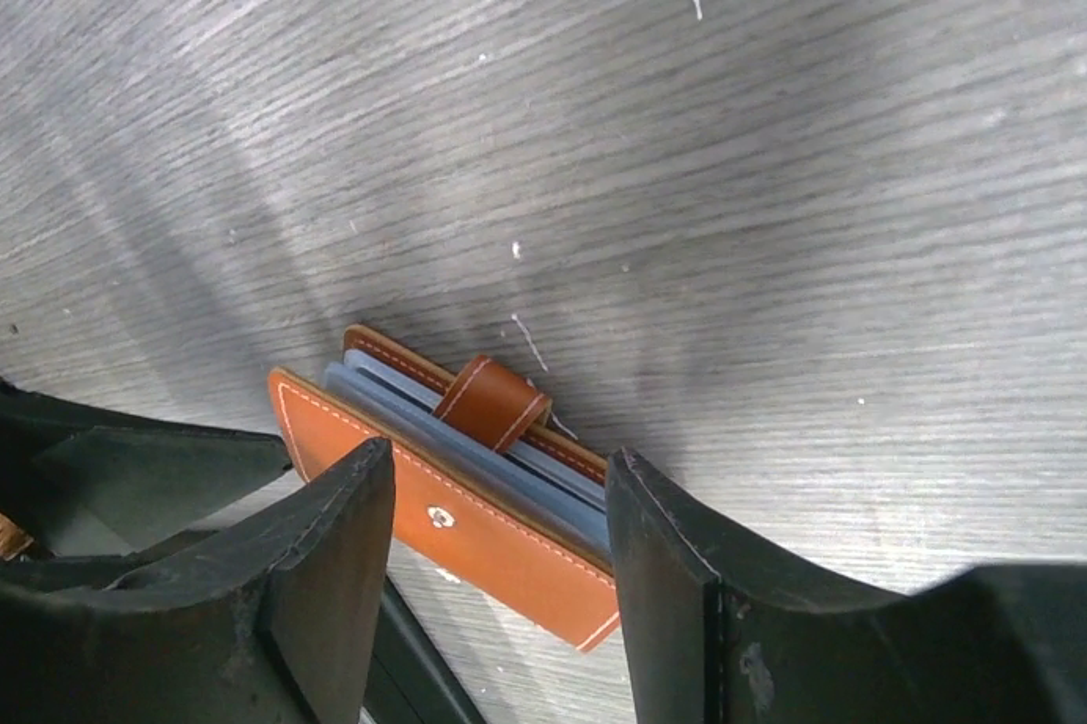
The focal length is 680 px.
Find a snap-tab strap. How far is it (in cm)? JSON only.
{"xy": [492, 404], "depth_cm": 17.4}
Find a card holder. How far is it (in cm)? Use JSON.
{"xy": [456, 525], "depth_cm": 17.4}
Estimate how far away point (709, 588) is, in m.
0.071
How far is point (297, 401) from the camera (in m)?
0.177
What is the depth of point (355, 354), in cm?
18.9
